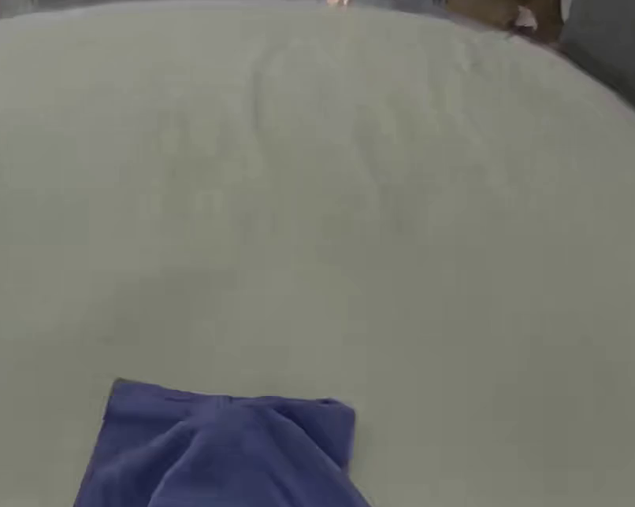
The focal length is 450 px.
Operator: is the camera less than 2.8 metres away from the point at column 467, row 11
A: Yes B: No
Robot: B
Operator: Which object lies further away from the lens, the point at column 173, row 83 or the point at column 114, row 309?
A: the point at column 114, row 309 B: the point at column 173, row 83
Robot: B
Operator: how about the point at column 291, row 408, is it farther than 0.08 metres from the camera
A: Yes B: No
Robot: A
Operator: Which one is more distant from the lens: the point at column 156, row 331 or the point at column 354, row 293?
A: the point at column 354, row 293 B: the point at column 156, row 331
Robot: A
Operator: Give me the depth of the point at column 601, row 320.
A: 0.281 metres B: 0.512 metres
Robot: A
Operator: Estimate, in the real 3D scene, the distance from the point at column 156, row 331 to the point at column 601, row 320.
A: 0.066 metres B: 0.291 metres C: 0.139 metres D: 0.032 metres
Robot: B
